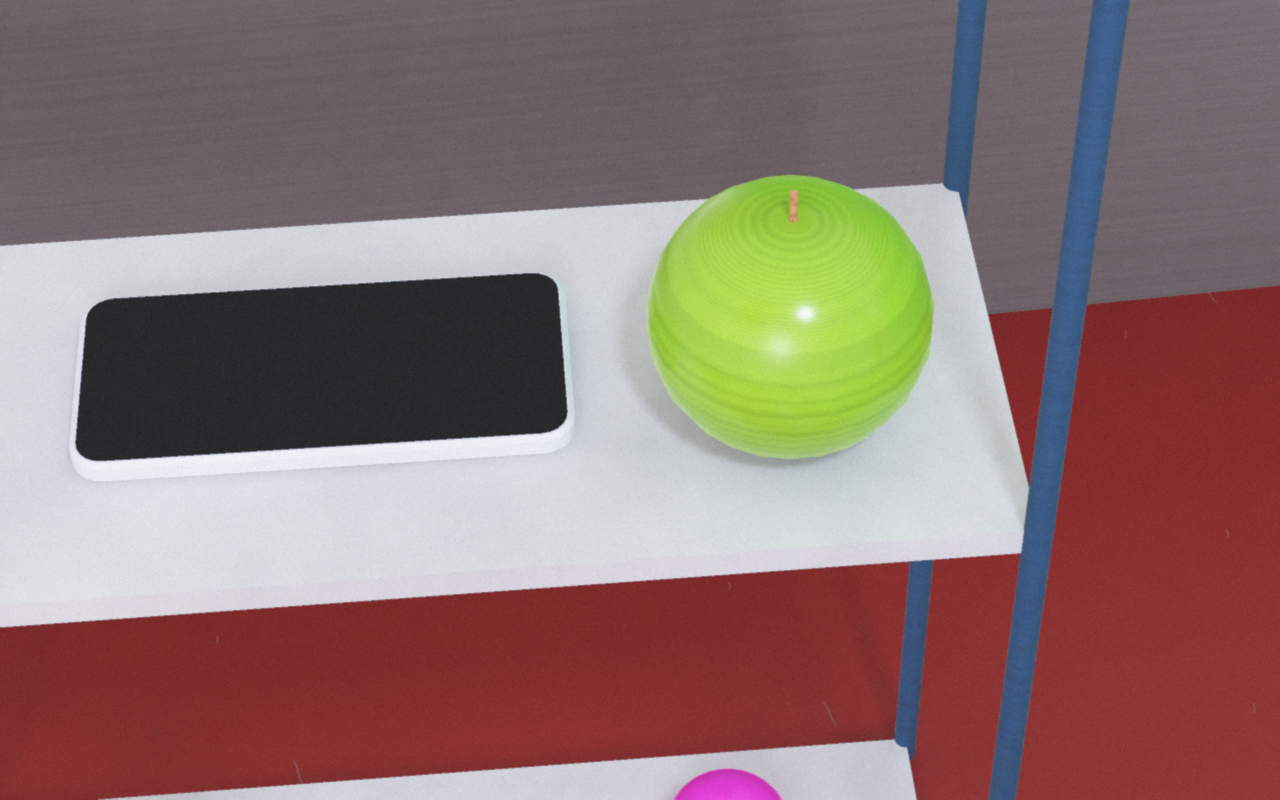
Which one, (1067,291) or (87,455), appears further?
(87,455)

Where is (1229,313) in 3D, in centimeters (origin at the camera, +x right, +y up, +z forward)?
(27.7, 4.1, 132.2)

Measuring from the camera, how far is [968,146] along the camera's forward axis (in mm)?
906

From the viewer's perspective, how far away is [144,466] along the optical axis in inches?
32.77

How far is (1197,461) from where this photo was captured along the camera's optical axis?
1.258 meters

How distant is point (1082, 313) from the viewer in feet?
2.462

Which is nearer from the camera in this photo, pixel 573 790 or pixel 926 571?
pixel 926 571

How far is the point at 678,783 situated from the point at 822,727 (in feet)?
0.228

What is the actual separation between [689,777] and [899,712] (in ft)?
0.289

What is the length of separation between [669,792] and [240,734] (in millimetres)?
181

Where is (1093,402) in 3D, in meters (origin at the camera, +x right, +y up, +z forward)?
(0.207, -0.001, 1.284)

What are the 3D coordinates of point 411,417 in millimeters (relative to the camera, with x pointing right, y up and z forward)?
(-68, -5, 842)

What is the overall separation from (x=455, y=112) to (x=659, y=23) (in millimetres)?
95

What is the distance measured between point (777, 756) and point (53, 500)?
39.9 centimetres

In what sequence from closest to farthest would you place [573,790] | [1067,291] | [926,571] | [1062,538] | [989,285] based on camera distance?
[1067,291], [926,571], [573,790], [1062,538], [989,285]

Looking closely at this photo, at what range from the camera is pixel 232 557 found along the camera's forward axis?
0.817 metres

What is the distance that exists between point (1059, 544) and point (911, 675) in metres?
0.149

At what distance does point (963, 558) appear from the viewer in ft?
4.007

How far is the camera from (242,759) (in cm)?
115.3

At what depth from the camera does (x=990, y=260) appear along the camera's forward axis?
4.259 feet

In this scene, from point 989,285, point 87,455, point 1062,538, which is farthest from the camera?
point 989,285

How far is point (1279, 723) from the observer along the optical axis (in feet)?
3.800

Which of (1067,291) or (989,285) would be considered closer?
(1067,291)
